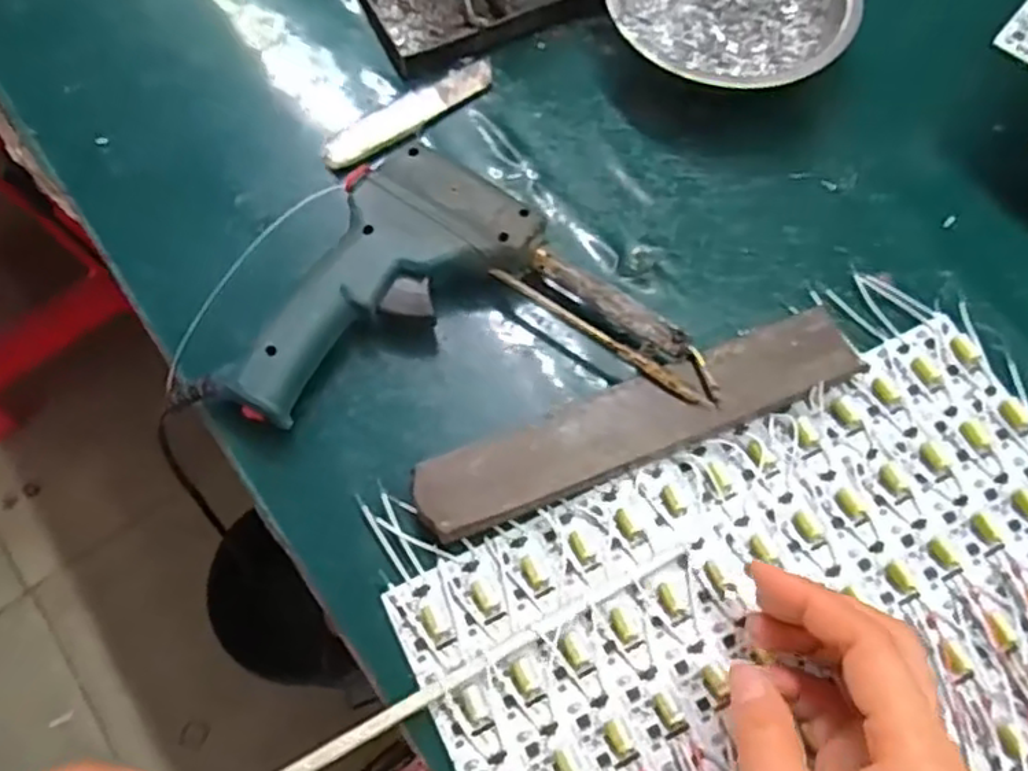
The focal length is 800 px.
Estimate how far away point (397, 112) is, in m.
0.408
